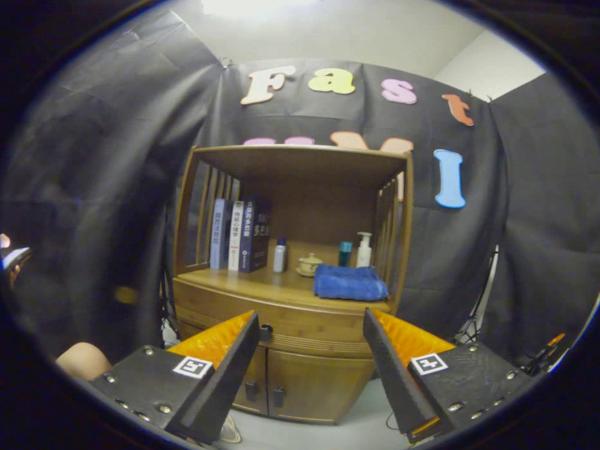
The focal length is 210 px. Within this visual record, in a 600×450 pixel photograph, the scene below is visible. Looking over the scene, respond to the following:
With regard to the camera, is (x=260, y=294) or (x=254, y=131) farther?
(x=254, y=131)

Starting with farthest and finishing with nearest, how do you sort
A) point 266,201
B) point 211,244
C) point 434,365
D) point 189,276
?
point 266,201, point 211,244, point 189,276, point 434,365

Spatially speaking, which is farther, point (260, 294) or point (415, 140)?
point (415, 140)

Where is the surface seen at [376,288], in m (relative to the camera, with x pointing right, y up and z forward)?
(0.175, -0.167, 0.442)

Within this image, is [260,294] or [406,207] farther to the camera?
[260,294]

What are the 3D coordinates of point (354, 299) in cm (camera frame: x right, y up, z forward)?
(12.5, -19.7, 44.7)

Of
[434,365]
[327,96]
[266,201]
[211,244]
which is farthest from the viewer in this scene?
[327,96]

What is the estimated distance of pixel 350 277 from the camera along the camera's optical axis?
19.96 inches

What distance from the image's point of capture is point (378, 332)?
0.106 metres

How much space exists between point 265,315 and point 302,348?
12.3cm

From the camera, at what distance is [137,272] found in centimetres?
70.2

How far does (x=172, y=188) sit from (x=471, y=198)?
138.1 centimetres

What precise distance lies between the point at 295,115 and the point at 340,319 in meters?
0.960

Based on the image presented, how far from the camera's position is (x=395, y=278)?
409mm

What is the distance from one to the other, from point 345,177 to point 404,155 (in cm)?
24.9

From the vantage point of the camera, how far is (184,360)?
0.064 m

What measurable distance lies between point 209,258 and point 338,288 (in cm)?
43.7

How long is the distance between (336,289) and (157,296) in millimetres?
835

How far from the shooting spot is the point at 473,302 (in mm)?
698

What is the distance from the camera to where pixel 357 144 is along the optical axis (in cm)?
81.8

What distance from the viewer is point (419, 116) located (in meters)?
0.789

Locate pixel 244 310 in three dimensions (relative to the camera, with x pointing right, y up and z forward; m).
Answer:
(-0.128, -0.216, 0.425)

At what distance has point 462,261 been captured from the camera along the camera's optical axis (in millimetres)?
703
